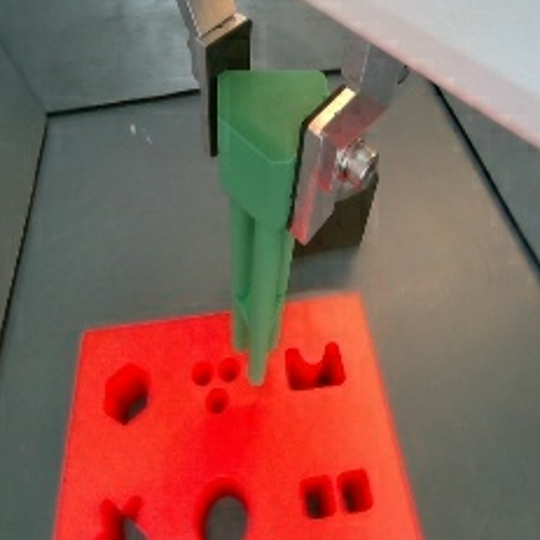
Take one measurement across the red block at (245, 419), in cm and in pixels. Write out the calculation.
Actual size ≈ 22.9 cm
Edge pixels: (71, 419), (389, 419)
Size in pixels = 389 − 71 = 318 px
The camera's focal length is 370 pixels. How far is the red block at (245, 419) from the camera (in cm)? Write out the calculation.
Distance = focal length × actual size ÷ size in pixels = 370 × 22.9 ÷ 318 = 26.6 cm
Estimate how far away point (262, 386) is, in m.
0.272
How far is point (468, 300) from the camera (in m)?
0.355
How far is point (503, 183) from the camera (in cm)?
40.7
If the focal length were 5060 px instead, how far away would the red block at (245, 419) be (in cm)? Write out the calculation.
Distance = focal length × actual size ÷ size in pixels = 5060 × 22.9 ÷ 318 = 364.4 cm
